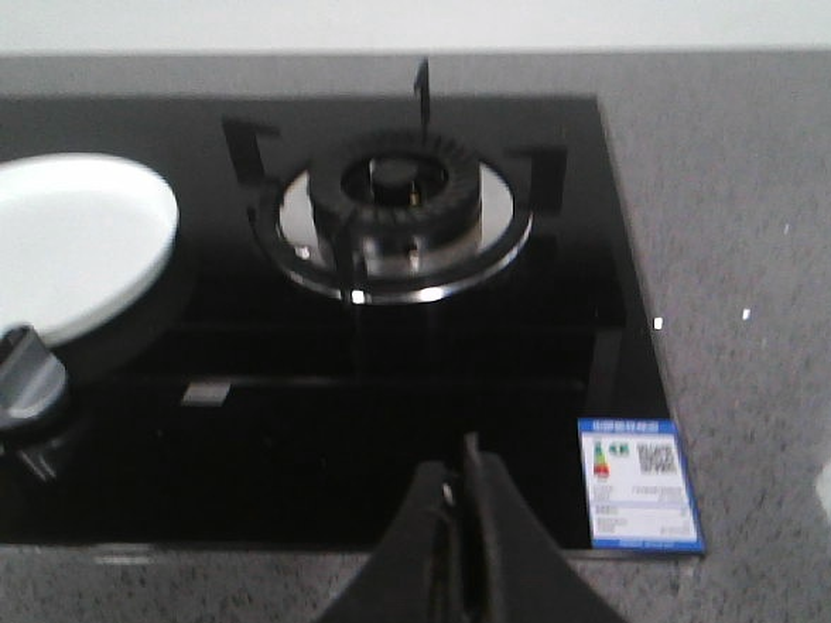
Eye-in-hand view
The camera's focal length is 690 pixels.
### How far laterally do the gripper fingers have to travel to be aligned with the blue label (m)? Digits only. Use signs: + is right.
0.082

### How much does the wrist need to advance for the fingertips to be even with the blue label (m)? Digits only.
0.172

